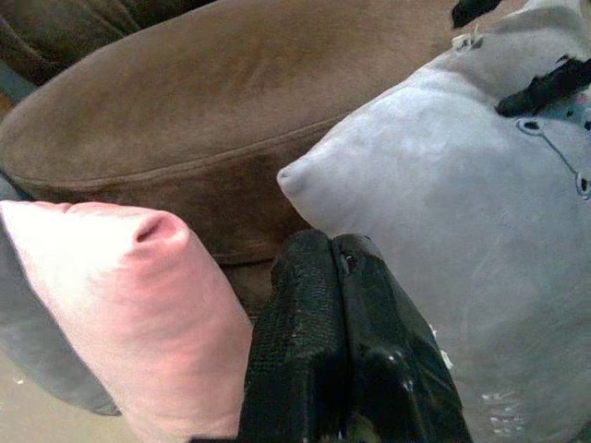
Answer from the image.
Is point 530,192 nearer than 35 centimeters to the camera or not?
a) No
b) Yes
b
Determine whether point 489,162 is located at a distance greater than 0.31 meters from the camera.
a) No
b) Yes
a
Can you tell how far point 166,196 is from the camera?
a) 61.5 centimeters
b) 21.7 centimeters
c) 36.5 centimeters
c
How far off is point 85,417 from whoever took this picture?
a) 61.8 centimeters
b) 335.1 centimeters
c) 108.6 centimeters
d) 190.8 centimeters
a
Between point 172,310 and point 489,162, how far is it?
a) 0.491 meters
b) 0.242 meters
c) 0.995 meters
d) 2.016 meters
b
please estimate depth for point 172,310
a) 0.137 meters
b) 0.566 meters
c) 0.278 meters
c
